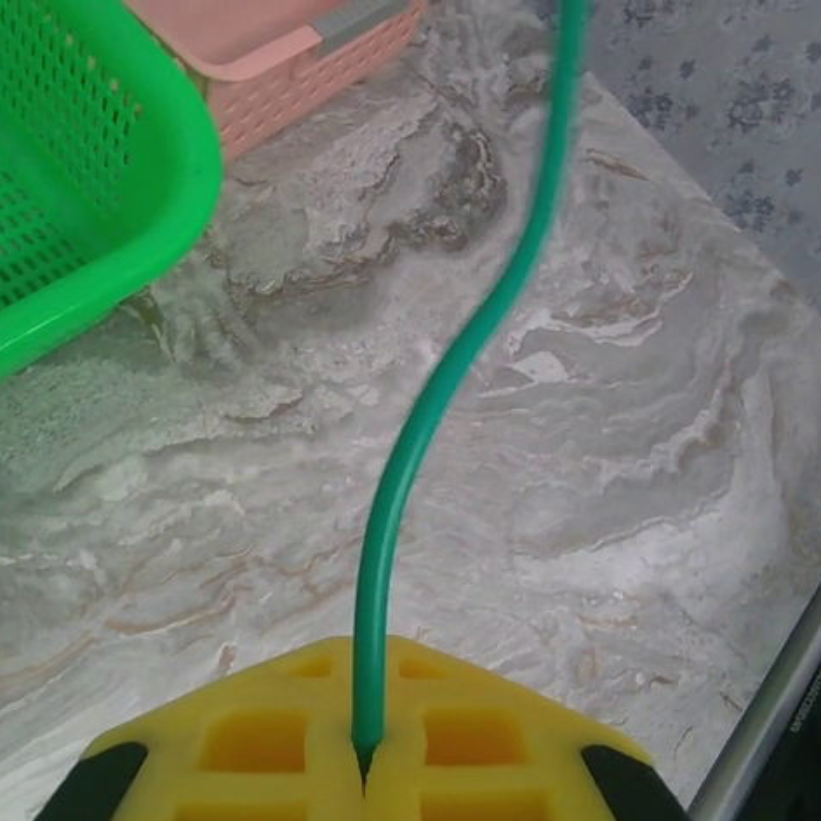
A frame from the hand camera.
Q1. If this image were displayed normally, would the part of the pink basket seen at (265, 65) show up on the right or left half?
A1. left

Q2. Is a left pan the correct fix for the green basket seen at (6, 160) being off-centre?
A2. yes

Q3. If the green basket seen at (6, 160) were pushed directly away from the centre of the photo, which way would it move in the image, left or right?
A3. left

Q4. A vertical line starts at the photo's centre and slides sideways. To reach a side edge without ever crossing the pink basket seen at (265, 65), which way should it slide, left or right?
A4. right

